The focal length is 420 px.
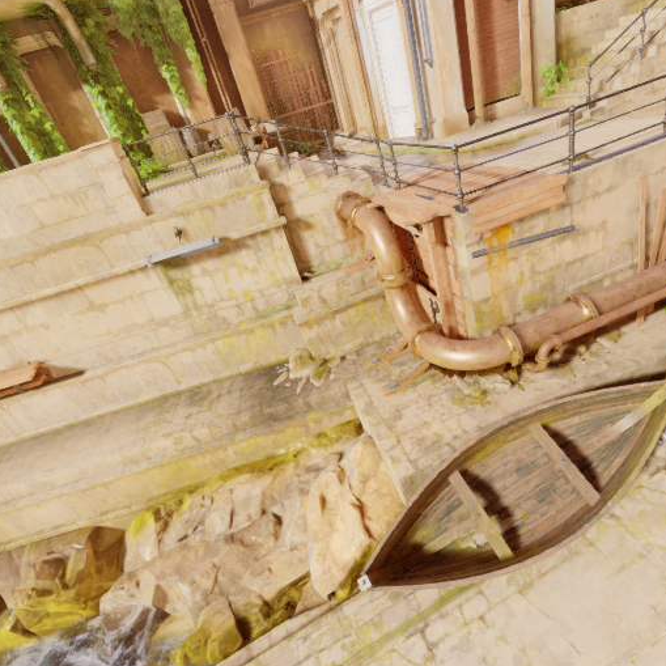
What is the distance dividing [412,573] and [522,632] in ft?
5.29

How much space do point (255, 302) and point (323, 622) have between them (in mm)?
6450

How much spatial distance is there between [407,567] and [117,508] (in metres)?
6.95

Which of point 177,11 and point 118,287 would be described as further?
point 177,11

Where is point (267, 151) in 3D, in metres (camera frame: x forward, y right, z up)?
(10.87, -1.68, 4.75)

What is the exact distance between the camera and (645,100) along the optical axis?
9.73 m

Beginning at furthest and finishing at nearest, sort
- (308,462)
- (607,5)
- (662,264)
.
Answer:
(607,5) > (308,462) > (662,264)

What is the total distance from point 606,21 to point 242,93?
34.8ft

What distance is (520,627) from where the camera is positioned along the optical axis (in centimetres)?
564

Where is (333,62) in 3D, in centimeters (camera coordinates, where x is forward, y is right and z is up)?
(1425, 2, 939)

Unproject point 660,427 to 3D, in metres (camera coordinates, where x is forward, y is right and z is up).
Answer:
(5.95, 4.78, -1.37)

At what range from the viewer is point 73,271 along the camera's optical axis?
9317 mm

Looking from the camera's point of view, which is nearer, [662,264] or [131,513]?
[662,264]

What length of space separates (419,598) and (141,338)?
7.98 meters

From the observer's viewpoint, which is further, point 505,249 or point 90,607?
point 90,607

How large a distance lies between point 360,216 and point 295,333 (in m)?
3.48

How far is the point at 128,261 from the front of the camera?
9321mm

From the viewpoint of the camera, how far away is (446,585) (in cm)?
580

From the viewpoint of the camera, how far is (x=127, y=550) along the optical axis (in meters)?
10.0

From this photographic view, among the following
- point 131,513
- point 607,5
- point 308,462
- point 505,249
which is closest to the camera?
point 505,249

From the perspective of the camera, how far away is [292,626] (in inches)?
299

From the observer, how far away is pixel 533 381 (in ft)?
25.0

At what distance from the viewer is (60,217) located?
885cm
